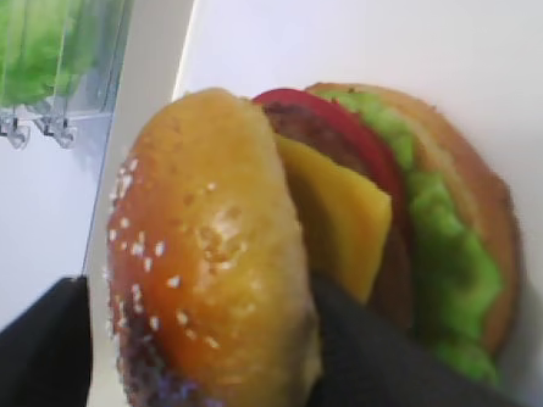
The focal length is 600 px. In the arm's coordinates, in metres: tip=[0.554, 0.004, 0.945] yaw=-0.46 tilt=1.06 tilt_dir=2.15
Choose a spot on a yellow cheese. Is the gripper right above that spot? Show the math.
Yellow cheese: pixel (344, 212)
Where the gripper would land: (189, 340)
Error right in the image ≈ 0.019 m
Error up in the image ≈ 0.025 m
Image right, in the arm's axes = (cos(yaw), sin(yaw)) = (cos(-0.46), sin(-0.46)) = (0.896, -0.444)
Image up, in the arm's axes = (-sin(yaw), cos(yaw)) = (0.444, 0.896)
Move = error right × image right + error up × image up = 0.019 × (0.896, -0.444) + 0.025 × (0.444, 0.896) = (0.028, 0.014) m
Goal = tip + move = (0.554, 0.004) + (0.028, 0.014) = (0.582, 0.018) m
Length of the move = √(0.028² + 0.014²) = 0.031 m
Lined up (within 0.02 m)? 0.031 ≥ 0.02, so no
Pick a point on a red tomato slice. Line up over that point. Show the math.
Red tomato slice: pixel (371, 150)
Where the gripper would land: (189, 340)
Error right in the image ≈ 0.008 m
Error up in the image ≈ 0.042 m
Image right, in the arm's axes = (cos(yaw), sin(yaw)) = (cos(-0.46), sin(-0.46)) = (0.896, -0.444)
Image up, in the arm's axes = (-sin(yaw), cos(yaw)) = (0.444, 0.896)
Move = error right × image right + error up × image up = 0.008 × (0.896, -0.444) + 0.042 × (0.444, 0.896) = (0.026, 0.034) m
Goal = tip + move = (0.554, 0.004) + (0.026, 0.034) = (0.580, 0.038) m
Length of the move = √(0.026² + 0.034²) = 0.043 m
Lined up before moving (within 0.02 m)? 0.043 ≥ 0.02, so no
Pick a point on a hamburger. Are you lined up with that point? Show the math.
Hamburger: pixel (347, 182)
Where the gripper would land: (189, 340)
Error right in the image ≈ 0.018 m
Error up in the image ≈ 0.032 m
Image right, in the arm's axes = (cos(yaw), sin(yaw)) = (cos(-0.46), sin(-0.46)) = (0.896, -0.444)
Image up, in the arm's axes = (-sin(yaw), cos(yaw)) = (0.444, 0.896)
Move = error right × image right + error up × image up = 0.018 × (0.896, -0.444) + 0.032 × (0.444, 0.896) = (0.030, 0.021) m
Goal = tip + move = (0.554, 0.004) + (0.030, 0.021) = (0.584, 0.025) m
Length of the move = √(0.030² + 0.021²) = 0.037 m
Lined up (within 0.02 m)? 0.037 ≥ 0.02, so no
